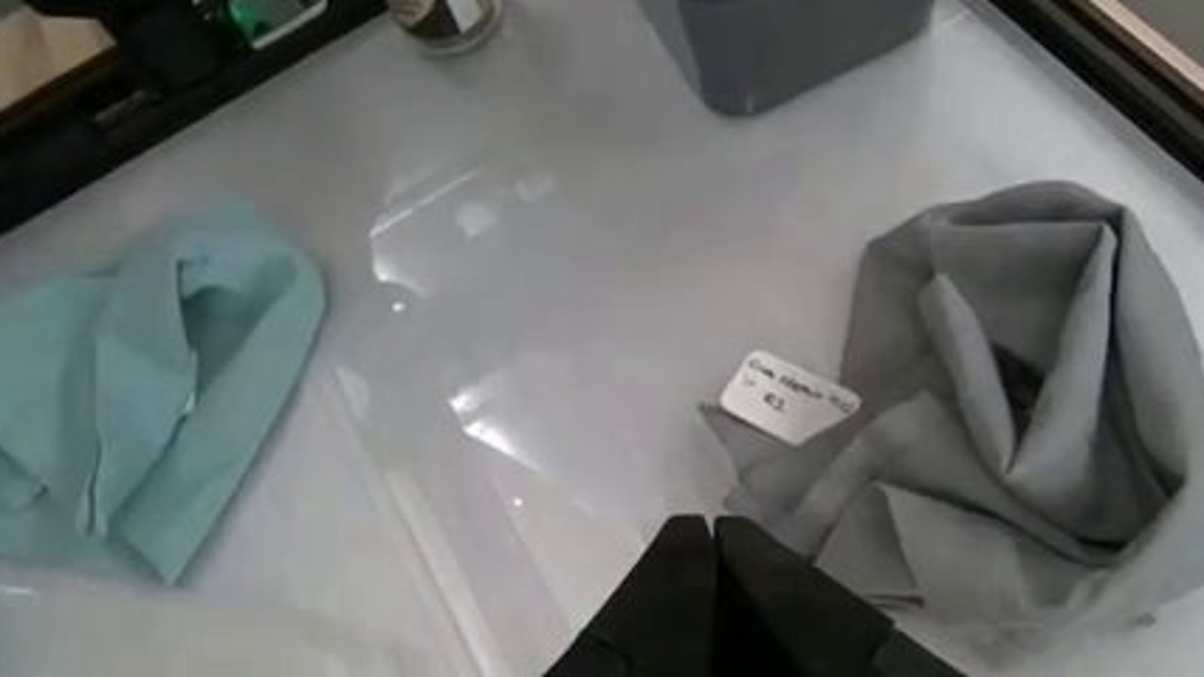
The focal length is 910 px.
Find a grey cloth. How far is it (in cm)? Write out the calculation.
Pixel: (1005, 503)
Endpoints: (731, 494), (1201, 372)
Size in the image = √((1201 - 731)² + (494 - 372)²) = 486 px
Actual size ≈ 16.3 cm
Depth = focal length · actual size / size in the image = 910 · 16.3 / 486 = 30.5 cm
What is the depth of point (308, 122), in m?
0.514
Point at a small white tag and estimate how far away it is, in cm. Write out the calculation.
Pixel: (788, 399)
Endpoints: (738, 376), (833, 424)
Size in the image = √((833 - 738)² + (424 - 376)²) = 106 px
Actual size ≈ 4.4 cm
Depth = focal length · actual size / size in the image = 910 · 4.4 / 106 = 37.8 cm
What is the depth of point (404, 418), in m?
0.422
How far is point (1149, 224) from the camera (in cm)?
38.7
